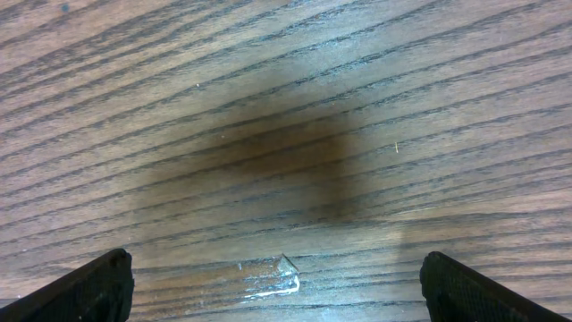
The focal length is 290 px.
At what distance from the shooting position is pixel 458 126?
0.350 feet

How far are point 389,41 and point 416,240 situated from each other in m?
0.077

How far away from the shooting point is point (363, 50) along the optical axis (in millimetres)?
105

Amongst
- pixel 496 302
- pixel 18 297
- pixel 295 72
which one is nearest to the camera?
pixel 496 302

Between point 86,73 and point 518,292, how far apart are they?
19.3cm

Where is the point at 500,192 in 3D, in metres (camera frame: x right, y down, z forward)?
(0.082, 0.013, 0.109)

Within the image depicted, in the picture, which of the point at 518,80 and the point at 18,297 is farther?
the point at 18,297

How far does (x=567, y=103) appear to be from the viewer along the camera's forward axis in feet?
0.338

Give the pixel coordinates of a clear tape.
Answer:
[269, 277]

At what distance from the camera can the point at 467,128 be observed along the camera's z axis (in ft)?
0.350

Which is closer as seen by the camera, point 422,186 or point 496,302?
point 496,302

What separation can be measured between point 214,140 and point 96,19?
0.213 feet

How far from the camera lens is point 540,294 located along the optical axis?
0.373 ft

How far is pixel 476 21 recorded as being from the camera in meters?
0.101

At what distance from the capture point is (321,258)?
0.118 m

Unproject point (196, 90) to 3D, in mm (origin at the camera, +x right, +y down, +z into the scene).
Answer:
(-34, -27, 112)

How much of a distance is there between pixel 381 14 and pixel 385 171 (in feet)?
0.187

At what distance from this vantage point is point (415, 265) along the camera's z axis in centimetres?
11.6
